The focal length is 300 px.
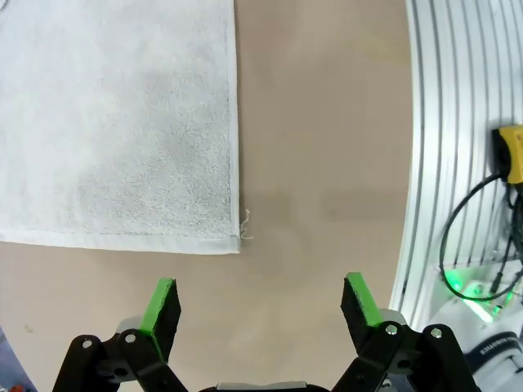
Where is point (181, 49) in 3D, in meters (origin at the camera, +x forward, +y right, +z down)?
(0.217, -0.065, -0.125)

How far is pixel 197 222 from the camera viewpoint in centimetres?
25.8

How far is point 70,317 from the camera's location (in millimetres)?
309

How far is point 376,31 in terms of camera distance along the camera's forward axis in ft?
0.67

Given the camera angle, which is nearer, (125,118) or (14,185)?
(125,118)

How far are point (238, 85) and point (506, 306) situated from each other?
0.49 meters

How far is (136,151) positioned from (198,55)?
3.90 inches

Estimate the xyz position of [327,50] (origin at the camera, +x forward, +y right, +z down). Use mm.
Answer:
(211, 53, -120)

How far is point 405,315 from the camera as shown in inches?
17.10

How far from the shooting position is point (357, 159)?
23.4 centimetres

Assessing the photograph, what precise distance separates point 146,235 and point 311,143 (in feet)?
0.56

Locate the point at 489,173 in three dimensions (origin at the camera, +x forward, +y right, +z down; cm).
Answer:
(36.1, 35.4, -4.3)

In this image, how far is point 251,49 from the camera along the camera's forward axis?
21.5 cm

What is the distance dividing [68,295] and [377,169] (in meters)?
0.37

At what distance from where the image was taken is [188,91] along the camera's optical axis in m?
0.23

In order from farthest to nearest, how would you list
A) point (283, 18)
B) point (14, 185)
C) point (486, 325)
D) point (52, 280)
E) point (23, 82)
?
point (486, 325)
point (52, 280)
point (14, 185)
point (23, 82)
point (283, 18)

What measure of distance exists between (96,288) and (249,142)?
0.24 m

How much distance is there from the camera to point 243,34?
0.695 ft

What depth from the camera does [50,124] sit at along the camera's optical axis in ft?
0.79

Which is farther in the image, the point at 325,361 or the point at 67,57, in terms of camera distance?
the point at 325,361

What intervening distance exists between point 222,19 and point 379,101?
14.5cm

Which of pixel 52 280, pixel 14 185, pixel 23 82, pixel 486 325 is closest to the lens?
pixel 23 82

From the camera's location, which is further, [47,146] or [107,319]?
[107,319]
